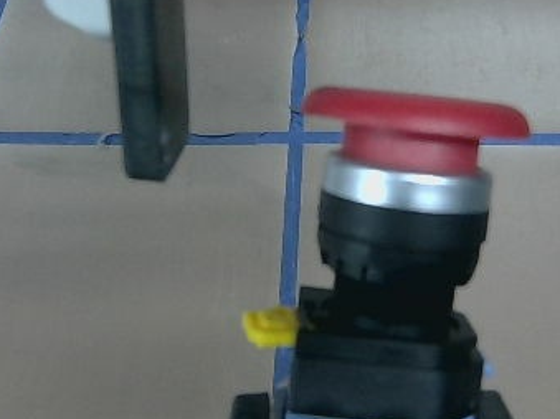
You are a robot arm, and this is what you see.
Q: Let me know the depth of the cap at (417, 112).
1. 54 mm
2. 114 mm
3. 25 mm
4. 243 mm
A: 2
Q: Distance of the cap at (417, 112) relative to the surface at (301, 335)?
1. 40 mm
2. 59 mm
A: 1
Q: The surface at (308, 338) to the surface at (271, 48), how far?
1. 451 mm
2. 866 mm
3. 235 mm
A: 1
Q: Say the depth of the surface at (455, 386).
1. 125 mm
2. 74 mm
A: 1
Q: Checking: how far is the surface at (213, 149) from my camera right now?
1. 1347 mm
2. 831 mm
3. 513 mm
4. 317 mm
A: 3
Q: When you look at this photo, can you tell me which of the two, the surface at (271, 48) or the surface at (301, 335), is positioned farther away from the camera that took it?
1. the surface at (271, 48)
2. the surface at (301, 335)
A: 1
Q: How far is the surface at (308, 338) from where the picture was taken?
1. 249 mm
2. 125 mm
A: 2
Q: Say the depth of the surface at (253, 177).
1. 113 mm
2. 238 mm
3. 1048 mm
4. 499 mm
A: 4
